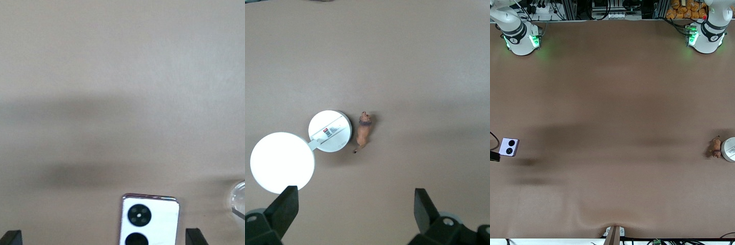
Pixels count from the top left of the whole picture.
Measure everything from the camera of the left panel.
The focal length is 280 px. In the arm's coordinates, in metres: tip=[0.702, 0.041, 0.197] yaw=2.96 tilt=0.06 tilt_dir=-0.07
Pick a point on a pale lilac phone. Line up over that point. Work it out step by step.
Pale lilac phone: pixel (149, 226)
Going straight down, the gripper lands at: (122, 160)
Gap right in the picture ≈ 0.036 m
Gap up in the picture ≈ -0.090 m
Picture right, in the arm's axes = (cos(yaw), sin(yaw)) = (cos(2.96), sin(2.96)) = (-0.984, 0.181)
Picture up, in the arm's axes = (-sin(yaw), cos(yaw)) = (-0.181, -0.984)
Move = gap right · picture right + gap up · picture up = 0.036 · (-0.984, 0.181) + (-0.090) · (-0.181, -0.984) = (-0.019, 0.095) m
Target = tip + move = (0.702, 0.041) + (-0.019, 0.095) = (0.683, 0.136) m
Distance to move = √((-0.019)² + 0.095²) = 0.097 m
Lined up already (within 0.02 m)? 0.097 ≥ 0.02, so no
